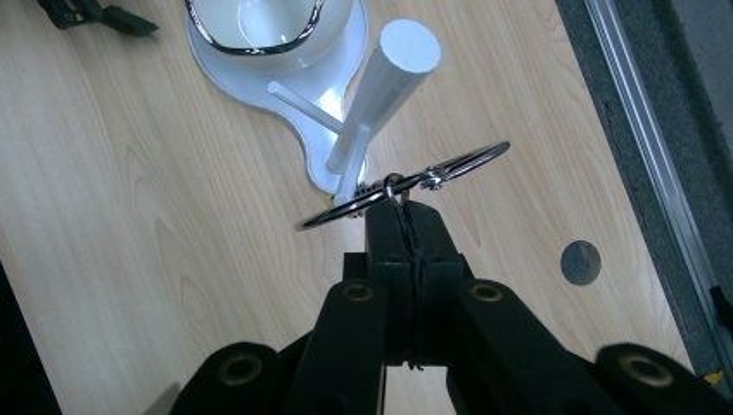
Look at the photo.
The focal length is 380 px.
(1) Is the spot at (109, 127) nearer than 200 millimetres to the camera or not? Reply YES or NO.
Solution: NO
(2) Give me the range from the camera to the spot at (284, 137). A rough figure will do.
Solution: 360 millimetres from the camera.
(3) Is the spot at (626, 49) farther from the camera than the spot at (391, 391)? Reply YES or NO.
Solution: YES
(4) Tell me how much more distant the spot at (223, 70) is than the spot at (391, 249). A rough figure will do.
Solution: It's 255 millimetres farther away.
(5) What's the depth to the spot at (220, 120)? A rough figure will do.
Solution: That's 350 millimetres.
